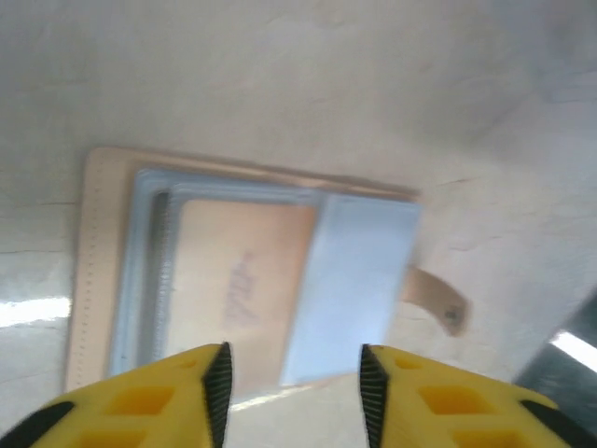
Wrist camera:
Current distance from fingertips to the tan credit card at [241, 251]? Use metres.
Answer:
0.054 m.
